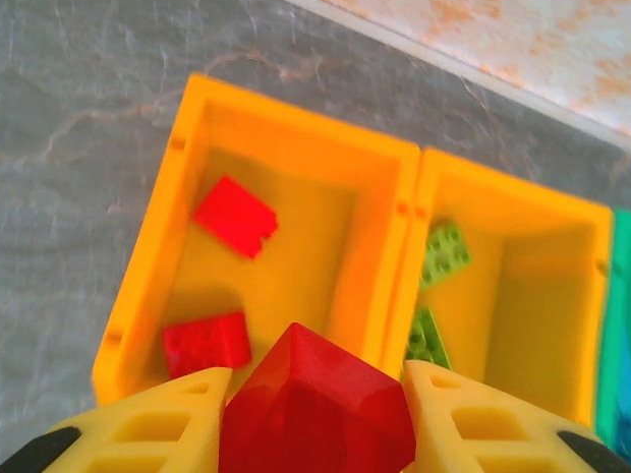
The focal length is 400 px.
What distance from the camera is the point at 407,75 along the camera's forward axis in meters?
0.30

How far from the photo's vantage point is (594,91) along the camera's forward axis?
12.62 inches

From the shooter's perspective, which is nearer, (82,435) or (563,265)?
(82,435)

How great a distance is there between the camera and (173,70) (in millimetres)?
262

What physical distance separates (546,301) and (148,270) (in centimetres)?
22.7

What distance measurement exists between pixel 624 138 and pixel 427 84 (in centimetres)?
18.6

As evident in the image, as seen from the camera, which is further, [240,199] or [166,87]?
[166,87]

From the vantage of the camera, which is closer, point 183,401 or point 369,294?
point 183,401

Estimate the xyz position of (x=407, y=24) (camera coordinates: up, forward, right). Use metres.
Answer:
(0.164, 0.309, 0.071)

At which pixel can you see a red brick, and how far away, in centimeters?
(309, 431), 7.0 centimeters

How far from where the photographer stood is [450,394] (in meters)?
0.08

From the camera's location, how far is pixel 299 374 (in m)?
0.07

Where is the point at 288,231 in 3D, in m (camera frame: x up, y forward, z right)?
(0.003, 0.263, -0.018)

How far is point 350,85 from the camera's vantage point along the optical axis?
288mm

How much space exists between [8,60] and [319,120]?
202mm

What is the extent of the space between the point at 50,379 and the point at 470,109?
0.34 m

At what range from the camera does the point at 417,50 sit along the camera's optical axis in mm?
310

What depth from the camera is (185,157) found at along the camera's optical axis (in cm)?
17.9
